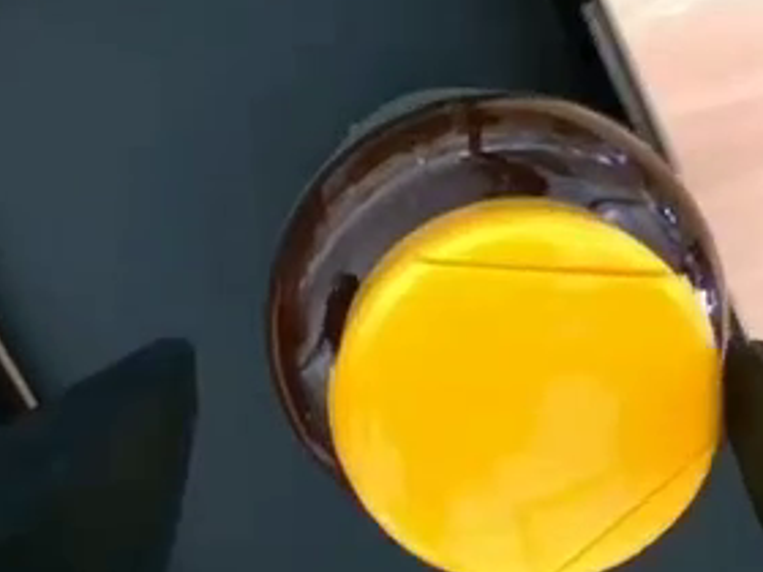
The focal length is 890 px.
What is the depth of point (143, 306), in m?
0.23
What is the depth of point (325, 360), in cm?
12.0
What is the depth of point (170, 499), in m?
0.10
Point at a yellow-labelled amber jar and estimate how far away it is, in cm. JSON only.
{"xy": [502, 314], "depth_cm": 10.5}
